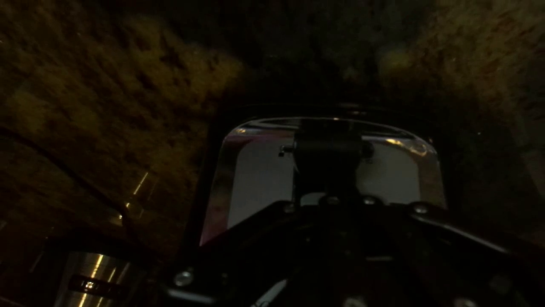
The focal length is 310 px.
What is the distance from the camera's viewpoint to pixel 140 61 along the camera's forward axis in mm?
225

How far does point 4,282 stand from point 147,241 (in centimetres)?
26.0

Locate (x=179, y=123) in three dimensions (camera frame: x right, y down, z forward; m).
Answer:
(-0.083, -0.027, 0.271)

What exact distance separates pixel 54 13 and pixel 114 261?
402mm

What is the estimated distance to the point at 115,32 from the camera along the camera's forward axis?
20.9 cm

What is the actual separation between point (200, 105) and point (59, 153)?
7.65 inches

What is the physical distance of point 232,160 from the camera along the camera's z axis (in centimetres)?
20.0

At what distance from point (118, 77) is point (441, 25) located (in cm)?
22.3

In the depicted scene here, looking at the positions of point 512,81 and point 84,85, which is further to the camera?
point 84,85

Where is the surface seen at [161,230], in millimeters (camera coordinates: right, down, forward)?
(-168, 113, 463)

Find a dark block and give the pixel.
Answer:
(328, 149)

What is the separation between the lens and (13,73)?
25.1 centimetres

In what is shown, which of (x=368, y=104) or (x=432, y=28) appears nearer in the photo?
(x=432, y=28)

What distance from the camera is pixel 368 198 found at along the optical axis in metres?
0.130

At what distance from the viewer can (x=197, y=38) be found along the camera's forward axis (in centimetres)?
20.4

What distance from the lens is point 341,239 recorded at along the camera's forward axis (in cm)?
9.6

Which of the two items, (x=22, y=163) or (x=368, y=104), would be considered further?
(x=22, y=163)

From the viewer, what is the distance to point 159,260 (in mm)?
561
